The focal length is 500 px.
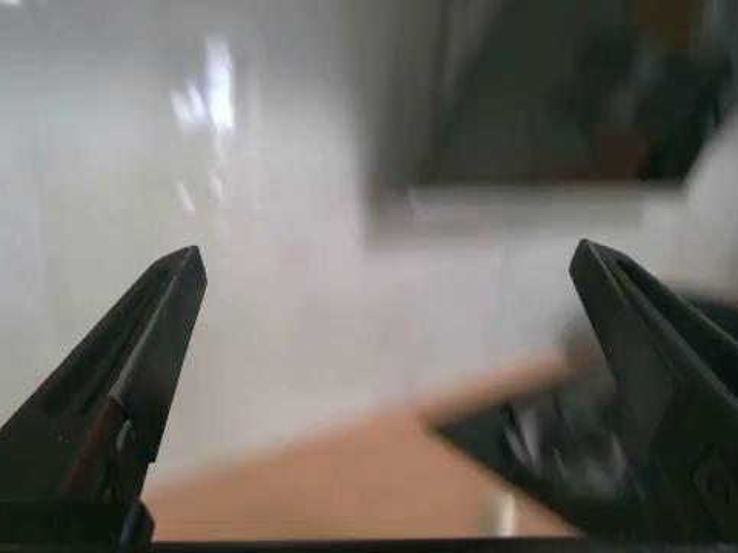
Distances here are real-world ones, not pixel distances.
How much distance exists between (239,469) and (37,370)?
0.308m

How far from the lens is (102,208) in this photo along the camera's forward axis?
0.563m

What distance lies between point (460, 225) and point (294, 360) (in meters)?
0.361

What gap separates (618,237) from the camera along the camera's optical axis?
1124 millimetres

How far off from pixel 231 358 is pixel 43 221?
304 mm

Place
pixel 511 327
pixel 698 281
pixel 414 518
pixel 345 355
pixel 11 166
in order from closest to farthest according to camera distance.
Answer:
pixel 11 166 < pixel 414 518 < pixel 345 355 < pixel 511 327 < pixel 698 281

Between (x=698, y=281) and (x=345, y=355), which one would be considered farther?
(x=698, y=281)

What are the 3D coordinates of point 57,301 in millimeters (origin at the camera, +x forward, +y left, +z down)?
(560, 358, 29)

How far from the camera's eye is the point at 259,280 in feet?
2.345

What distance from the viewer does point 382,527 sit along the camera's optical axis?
2.100 feet

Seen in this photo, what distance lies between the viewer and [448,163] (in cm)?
63.6

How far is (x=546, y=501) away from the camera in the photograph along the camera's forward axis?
0.734 m

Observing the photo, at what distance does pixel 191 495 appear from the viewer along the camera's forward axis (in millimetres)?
662

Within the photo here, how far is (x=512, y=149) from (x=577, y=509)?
1.719 feet

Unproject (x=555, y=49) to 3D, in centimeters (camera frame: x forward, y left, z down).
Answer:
(61.9, -22.8, -27.8)

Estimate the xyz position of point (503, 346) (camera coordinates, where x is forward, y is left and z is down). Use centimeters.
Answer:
(114.1, -30.3, 15.8)

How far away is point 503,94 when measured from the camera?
0.634 metres

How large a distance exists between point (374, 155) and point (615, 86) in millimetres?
362

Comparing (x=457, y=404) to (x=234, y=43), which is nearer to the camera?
(x=234, y=43)

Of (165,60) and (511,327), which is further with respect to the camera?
(511,327)

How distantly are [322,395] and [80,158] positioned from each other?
0.517 metres

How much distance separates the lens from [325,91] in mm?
698

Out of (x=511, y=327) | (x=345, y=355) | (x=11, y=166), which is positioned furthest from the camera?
(x=511, y=327)
